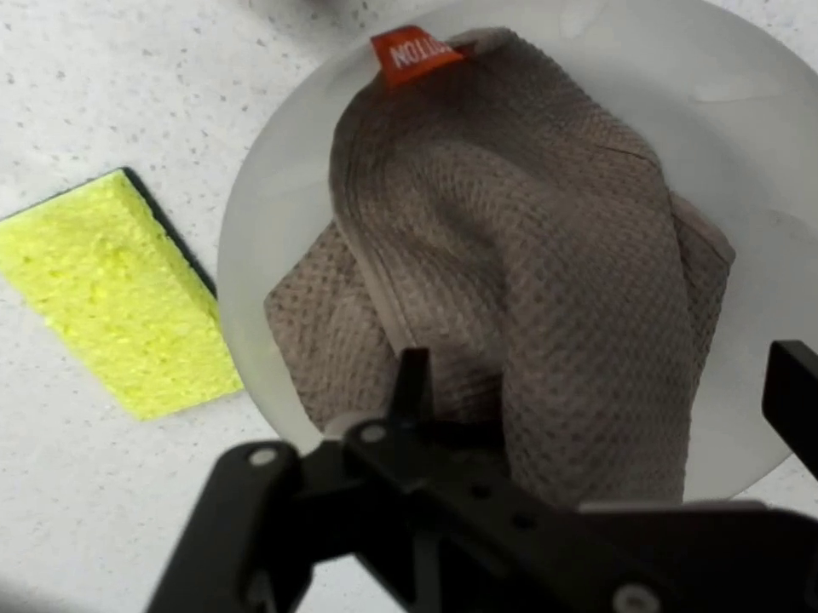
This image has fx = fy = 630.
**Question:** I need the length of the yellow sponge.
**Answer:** around 4.3 inches

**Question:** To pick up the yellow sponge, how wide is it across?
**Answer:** around 2.8 inches

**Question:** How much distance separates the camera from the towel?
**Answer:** around 6.5 inches

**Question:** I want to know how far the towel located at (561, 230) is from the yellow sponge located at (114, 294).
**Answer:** around 8.3 inches

